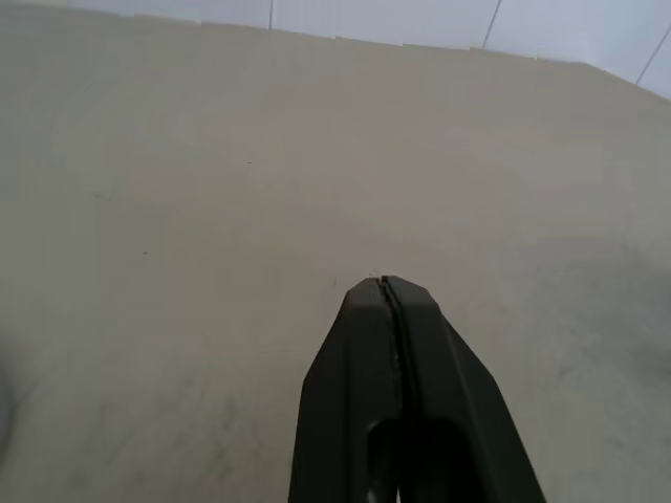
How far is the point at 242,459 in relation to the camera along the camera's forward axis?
12.9 cm

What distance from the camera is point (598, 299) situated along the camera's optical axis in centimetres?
22.3

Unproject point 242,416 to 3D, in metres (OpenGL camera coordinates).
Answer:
(-0.032, -0.054, -0.139)

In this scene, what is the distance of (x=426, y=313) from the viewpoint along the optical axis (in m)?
0.074

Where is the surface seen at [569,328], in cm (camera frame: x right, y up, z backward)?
(11.3, -3.5, -20.0)

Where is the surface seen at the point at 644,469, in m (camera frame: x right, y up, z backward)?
(0.110, -0.076, -0.148)

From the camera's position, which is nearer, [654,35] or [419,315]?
[419,315]

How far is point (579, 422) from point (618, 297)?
0.332ft

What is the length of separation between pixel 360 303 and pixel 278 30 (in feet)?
2.172

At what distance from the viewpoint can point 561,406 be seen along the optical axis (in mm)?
164

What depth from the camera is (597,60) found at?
83.3 centimetres

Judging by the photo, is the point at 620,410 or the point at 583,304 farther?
the point at 583,304

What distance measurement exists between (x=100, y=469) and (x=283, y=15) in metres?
0.673

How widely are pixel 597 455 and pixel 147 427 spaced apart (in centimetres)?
15.7

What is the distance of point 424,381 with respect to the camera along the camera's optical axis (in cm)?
6.1

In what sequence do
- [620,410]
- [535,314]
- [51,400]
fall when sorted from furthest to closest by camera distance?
[535,314]
[620,410]
[51,400]

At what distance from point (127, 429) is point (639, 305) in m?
0.252

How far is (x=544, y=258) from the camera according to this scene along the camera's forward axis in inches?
9.62

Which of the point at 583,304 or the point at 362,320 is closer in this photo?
the point at 362,320

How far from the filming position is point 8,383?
136 millimetres

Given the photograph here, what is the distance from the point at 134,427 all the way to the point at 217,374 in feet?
0.100

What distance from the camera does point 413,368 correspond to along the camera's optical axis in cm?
6.3

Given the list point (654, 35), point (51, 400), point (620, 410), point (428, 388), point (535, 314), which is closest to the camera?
point (428, 388)
